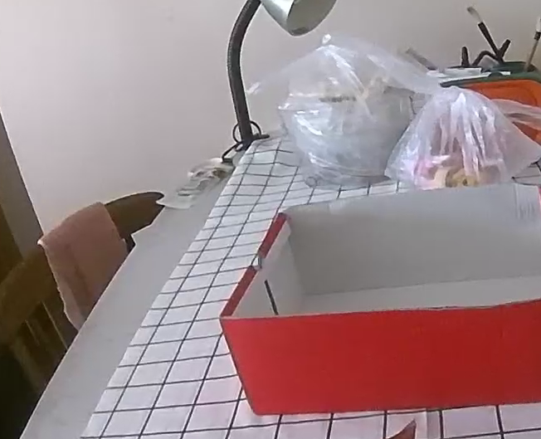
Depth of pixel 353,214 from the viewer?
~64 cm

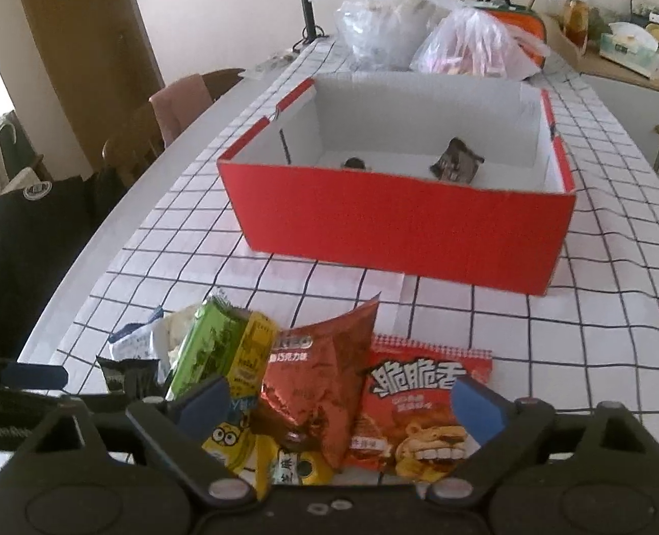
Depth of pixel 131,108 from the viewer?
~222 cm

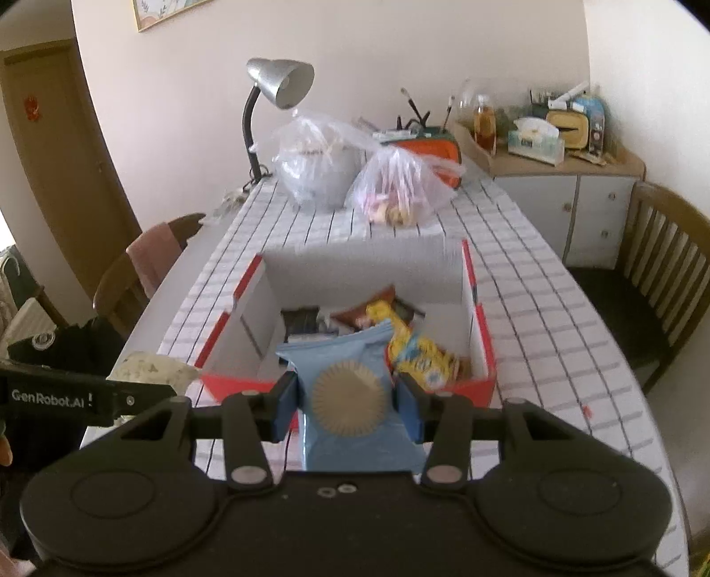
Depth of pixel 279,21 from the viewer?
~75 cm

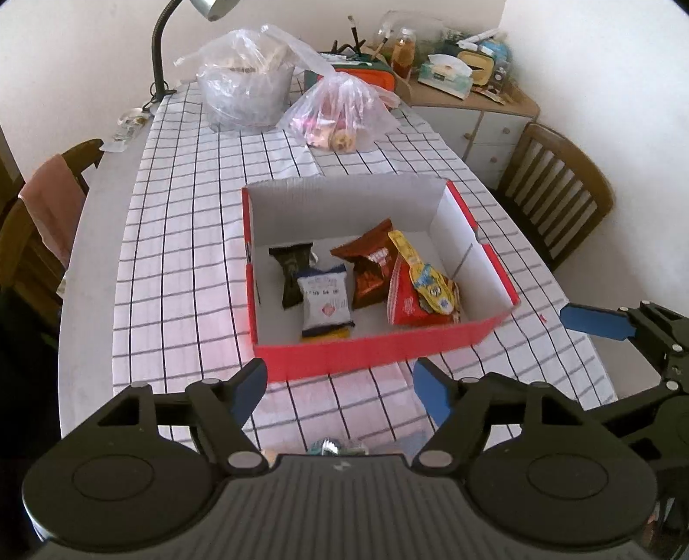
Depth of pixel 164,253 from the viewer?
~42 cm

